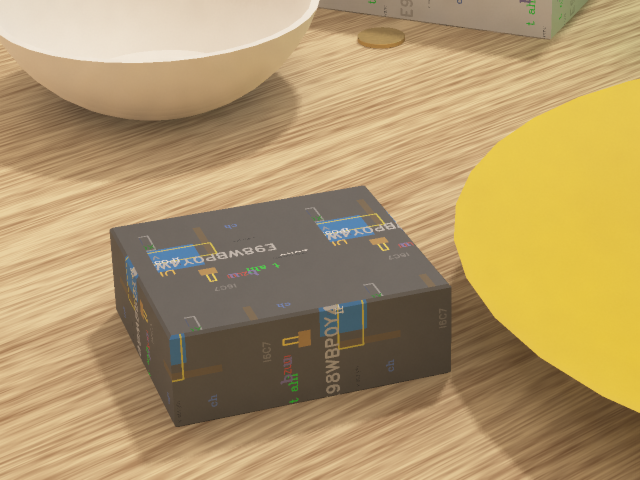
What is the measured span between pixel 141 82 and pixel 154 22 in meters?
0.101

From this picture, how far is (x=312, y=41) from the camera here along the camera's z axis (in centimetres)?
75.3

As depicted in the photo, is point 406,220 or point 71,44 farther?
point 71,44

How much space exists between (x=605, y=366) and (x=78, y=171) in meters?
0.231

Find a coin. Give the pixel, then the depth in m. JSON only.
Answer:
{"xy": [381, 37], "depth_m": 0.749}

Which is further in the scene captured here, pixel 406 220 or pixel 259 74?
pixel 259 74

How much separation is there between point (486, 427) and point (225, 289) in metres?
0.080

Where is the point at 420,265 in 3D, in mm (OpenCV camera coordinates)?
(28, 7, 520)

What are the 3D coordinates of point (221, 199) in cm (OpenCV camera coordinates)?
(-3.3, -1.3, 62.5)

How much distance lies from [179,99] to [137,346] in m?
0.148

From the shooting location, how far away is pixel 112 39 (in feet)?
2.414

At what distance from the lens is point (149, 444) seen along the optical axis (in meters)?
0.494

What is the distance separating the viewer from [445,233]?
0.599 meters

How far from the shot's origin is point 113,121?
68.6 centimetres

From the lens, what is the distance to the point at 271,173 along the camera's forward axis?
64.3 cm

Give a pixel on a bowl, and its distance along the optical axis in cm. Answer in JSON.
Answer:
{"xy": [152, 39], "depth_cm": 73.9}

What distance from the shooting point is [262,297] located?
0.506 meters

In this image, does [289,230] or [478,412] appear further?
[289,230]

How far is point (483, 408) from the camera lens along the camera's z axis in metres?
0.506
